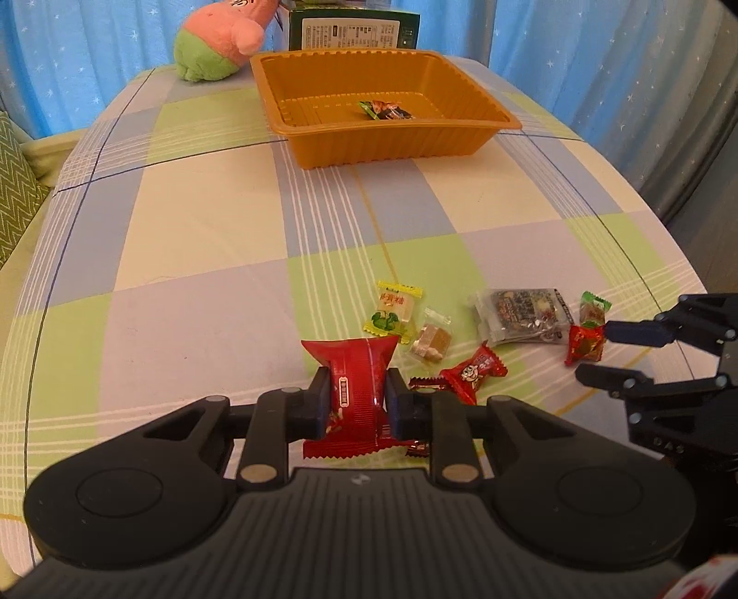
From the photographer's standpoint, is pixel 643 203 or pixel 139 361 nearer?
pixel 139 361

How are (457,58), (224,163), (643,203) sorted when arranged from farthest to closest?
(457,58), (643,203), (224,163)

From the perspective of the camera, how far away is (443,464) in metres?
0.063

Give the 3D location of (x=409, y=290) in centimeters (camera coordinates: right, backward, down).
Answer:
(3.4, -24.0, -0.2)

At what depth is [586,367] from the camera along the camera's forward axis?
0.190m

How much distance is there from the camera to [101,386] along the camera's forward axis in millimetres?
177

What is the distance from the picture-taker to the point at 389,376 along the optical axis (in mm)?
136

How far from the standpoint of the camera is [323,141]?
28.2 cm

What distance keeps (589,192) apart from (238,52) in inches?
21.56

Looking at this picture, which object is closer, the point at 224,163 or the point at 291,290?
the point at 291,290

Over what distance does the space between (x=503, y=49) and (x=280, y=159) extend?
2.565 ft

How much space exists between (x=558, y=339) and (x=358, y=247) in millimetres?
170

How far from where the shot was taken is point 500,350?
226 millimetres

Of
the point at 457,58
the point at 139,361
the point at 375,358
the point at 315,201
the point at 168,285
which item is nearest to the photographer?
the point at 375,358

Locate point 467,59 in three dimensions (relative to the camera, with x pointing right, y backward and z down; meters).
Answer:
(0.260, -0.670, -0.568)

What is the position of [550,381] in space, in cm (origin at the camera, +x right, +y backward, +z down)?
(13.7, -21.4, 6.4)

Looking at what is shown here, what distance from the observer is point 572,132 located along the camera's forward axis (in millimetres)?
482

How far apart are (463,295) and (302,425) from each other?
0.621 feet

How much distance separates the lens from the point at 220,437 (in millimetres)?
80

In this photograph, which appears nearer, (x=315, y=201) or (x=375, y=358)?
(x=375, y=358)

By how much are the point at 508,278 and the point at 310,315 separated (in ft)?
0.530

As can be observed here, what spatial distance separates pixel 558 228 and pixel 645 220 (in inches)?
8.22

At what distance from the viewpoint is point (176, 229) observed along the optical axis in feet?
0.855
